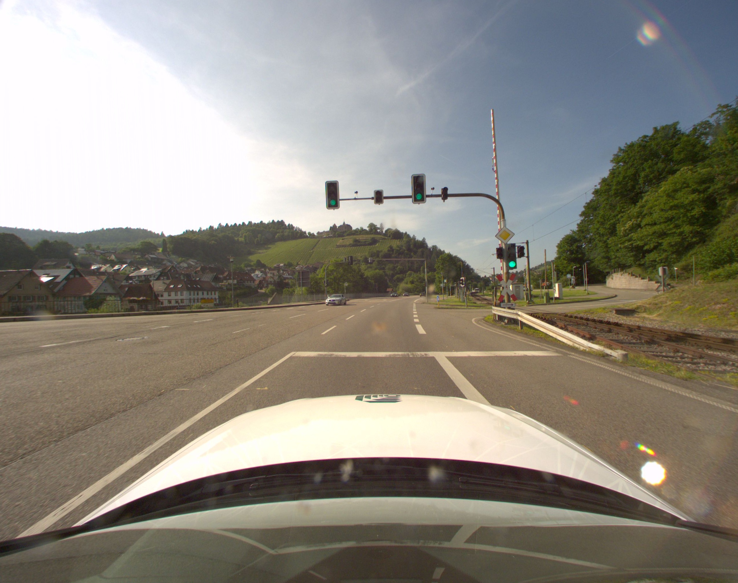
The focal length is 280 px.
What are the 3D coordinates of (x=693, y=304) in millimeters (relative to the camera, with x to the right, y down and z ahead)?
(17471, 802, 15126)

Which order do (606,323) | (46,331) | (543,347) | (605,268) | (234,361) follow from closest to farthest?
1. (234,361)
2. (543,347)
3. (46,331)
4. (606,323)
5. (605,268)

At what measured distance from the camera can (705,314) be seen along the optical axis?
44.0 ft

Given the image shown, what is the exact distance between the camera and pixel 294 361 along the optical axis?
240 inches

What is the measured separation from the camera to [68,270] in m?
75.1

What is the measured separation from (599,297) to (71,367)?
140ft

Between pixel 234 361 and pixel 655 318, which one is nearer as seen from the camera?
pixel 234 361

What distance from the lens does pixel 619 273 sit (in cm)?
5644

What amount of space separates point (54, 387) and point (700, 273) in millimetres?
35050

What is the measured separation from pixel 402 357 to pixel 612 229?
232 feet

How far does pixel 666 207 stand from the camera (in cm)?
4064

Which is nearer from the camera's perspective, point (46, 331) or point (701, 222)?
point (46, 331)

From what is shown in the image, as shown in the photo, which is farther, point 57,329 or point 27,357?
point 57,329

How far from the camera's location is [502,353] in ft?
22.3

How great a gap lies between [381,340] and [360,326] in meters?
3.80

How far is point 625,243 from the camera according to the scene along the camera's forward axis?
170 ft

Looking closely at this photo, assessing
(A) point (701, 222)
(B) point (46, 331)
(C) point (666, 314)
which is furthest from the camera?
(A) point (701, 222)

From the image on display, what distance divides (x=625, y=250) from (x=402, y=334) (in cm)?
6120

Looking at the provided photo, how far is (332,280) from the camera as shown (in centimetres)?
7242

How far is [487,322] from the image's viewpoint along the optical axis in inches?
513

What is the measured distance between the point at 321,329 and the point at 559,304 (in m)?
27.6

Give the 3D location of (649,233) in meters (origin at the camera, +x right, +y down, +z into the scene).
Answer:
(42.79, -8.64, 42.92)

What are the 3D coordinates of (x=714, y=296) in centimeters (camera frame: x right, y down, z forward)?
(1777, 34, 1443)
